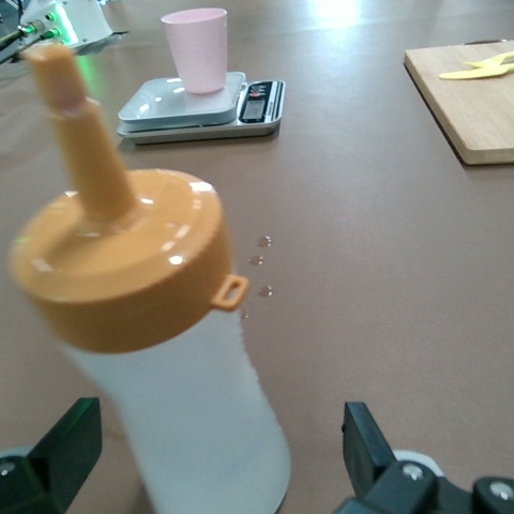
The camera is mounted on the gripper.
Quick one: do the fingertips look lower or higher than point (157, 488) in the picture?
higher
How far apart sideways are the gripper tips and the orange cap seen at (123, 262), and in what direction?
left 1.7 cm
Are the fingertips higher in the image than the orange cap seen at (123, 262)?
no
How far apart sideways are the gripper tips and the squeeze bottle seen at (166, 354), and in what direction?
left 1.1 cm
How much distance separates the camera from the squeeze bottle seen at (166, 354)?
about 10.0 cm
